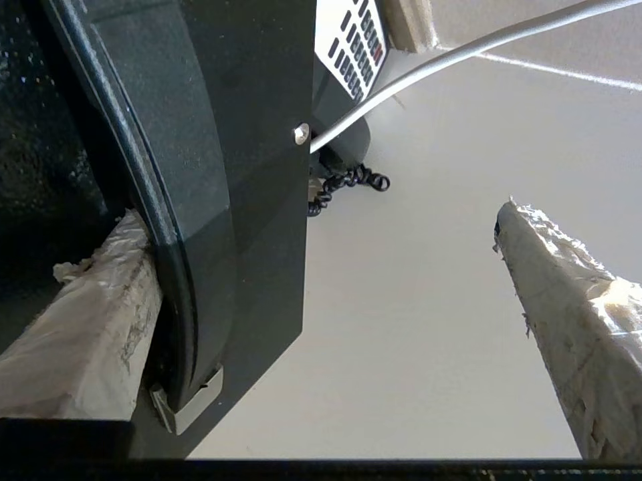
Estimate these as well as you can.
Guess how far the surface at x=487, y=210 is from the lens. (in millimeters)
405 millimeters.
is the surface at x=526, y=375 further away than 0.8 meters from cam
No.
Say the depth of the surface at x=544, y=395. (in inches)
14.4 inches.
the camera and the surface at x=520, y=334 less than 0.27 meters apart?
No.
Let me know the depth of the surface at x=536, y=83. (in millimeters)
406 millimeters.
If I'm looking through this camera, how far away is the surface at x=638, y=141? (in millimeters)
367 millimeters.
